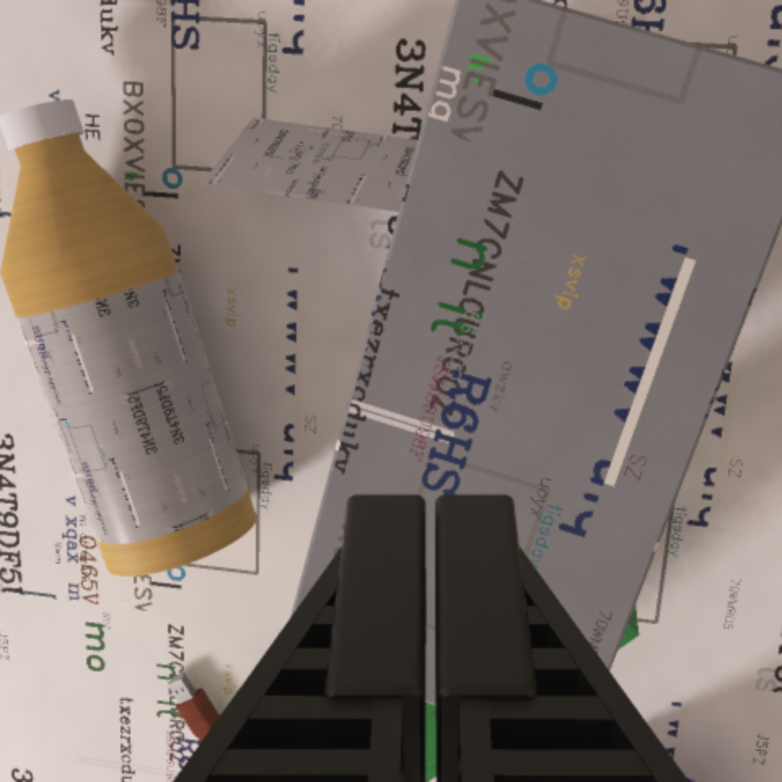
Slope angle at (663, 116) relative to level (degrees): 0°
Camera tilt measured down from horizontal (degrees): 71°
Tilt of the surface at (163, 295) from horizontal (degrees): 73°
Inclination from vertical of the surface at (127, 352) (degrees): 57°
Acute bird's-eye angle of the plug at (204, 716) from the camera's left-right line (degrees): 61°
